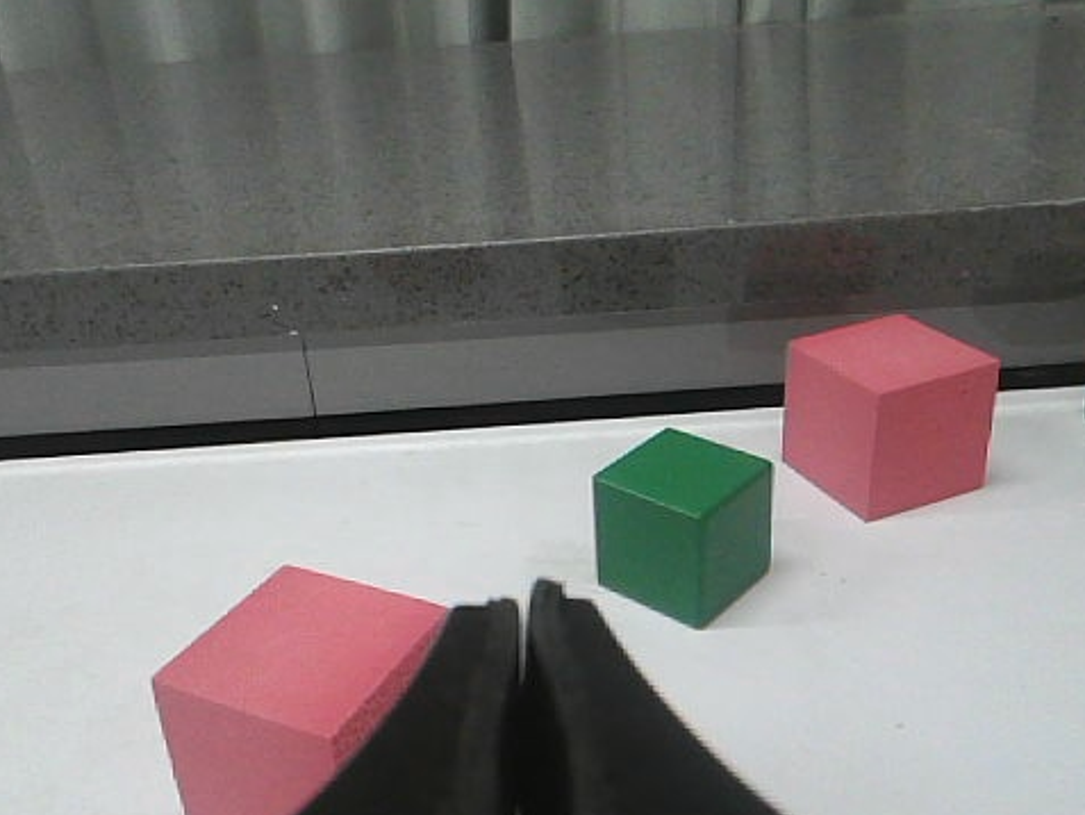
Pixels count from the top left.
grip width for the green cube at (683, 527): 6cm
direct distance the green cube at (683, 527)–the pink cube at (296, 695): 15cm
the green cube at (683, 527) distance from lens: 38cm
